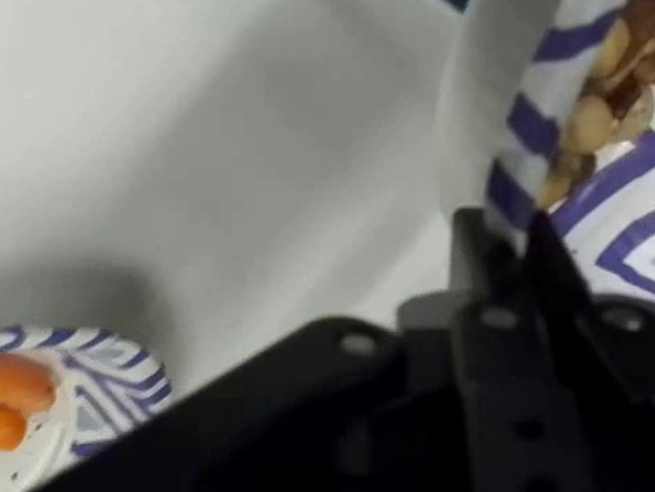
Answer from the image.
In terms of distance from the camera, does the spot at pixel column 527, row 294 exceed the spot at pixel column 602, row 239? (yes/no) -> no
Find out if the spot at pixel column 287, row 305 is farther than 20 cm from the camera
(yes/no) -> yes
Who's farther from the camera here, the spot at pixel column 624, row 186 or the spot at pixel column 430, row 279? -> spot at pixel column 430, row 279
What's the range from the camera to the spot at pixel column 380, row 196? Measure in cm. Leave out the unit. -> 40.6
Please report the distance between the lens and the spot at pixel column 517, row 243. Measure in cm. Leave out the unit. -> 15.0
